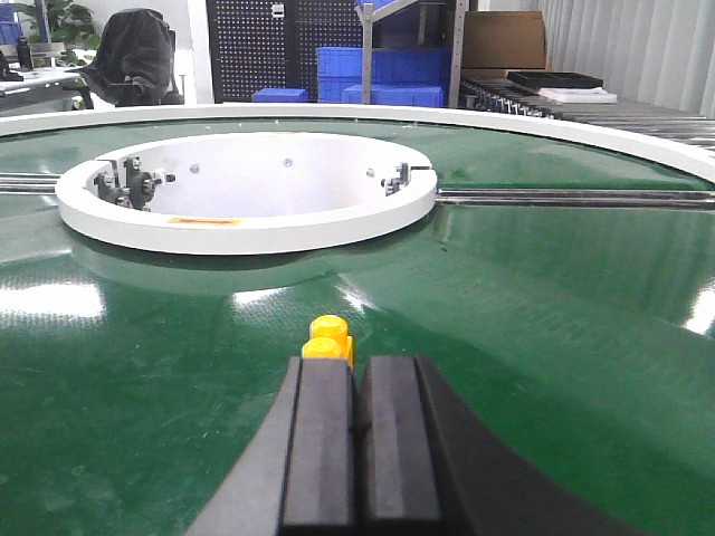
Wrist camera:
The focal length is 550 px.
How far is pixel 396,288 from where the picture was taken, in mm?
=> Approximately 571 mm.
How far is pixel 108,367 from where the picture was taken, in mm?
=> Approximately 433 mm.
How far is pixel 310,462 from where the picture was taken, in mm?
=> Approximately 88 mm.
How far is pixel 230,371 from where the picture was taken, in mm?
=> Approximately 431 mm.
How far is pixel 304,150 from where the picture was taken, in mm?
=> Approximately 1200 mm.
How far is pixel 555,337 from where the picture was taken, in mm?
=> Approximately 482 mm.
